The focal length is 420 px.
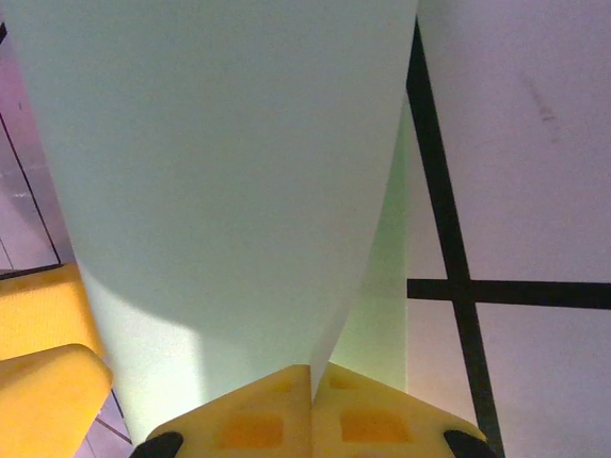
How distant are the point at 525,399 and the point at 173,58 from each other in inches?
3.98

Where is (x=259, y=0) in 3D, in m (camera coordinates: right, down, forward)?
(-0.008, -0.042, 0.077)

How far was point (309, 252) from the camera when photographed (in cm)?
9.2

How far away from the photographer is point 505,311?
0.067 metres

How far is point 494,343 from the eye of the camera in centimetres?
7.0

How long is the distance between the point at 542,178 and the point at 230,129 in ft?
0.209

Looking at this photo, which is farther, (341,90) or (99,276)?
(99,276)

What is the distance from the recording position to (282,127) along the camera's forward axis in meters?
0.084

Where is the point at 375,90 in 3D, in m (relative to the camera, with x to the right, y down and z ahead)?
(0.011, -0.023, 0.069)

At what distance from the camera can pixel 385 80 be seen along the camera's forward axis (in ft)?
0.221

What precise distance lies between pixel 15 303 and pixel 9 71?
0.094m

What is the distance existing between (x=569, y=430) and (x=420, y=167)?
0.048 m

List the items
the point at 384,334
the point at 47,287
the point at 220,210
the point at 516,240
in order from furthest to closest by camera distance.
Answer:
the point at 47,287 → the point at 220,210 → the point at 384,334 → the point at 516,240

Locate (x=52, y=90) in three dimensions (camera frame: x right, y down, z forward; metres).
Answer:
(-0.088, -0.049, 0.145)

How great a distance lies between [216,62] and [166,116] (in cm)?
2.6

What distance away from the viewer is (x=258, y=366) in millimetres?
121

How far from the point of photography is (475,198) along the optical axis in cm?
6.4

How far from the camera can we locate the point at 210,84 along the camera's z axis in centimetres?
9.4

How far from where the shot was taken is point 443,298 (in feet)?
0.241

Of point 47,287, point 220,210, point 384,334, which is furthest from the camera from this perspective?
point 47,287

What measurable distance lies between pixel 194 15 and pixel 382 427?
3.52 inches

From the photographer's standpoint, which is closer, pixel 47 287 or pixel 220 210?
pixel 220 210

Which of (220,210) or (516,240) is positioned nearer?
(516,240)
